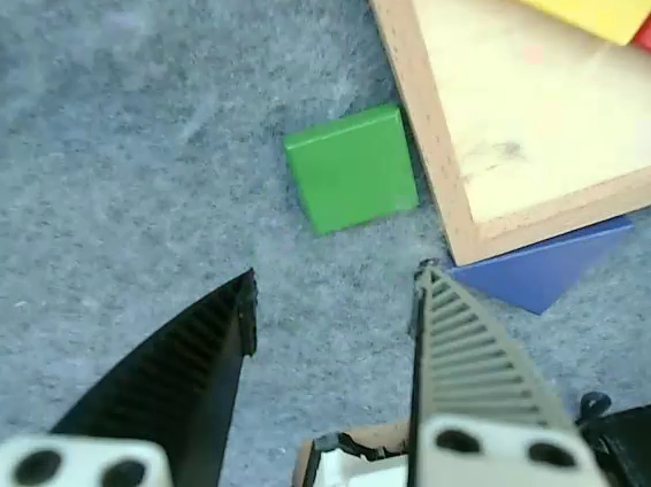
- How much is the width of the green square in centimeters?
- 3.5 cm
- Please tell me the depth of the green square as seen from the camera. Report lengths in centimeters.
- 15.6 cm
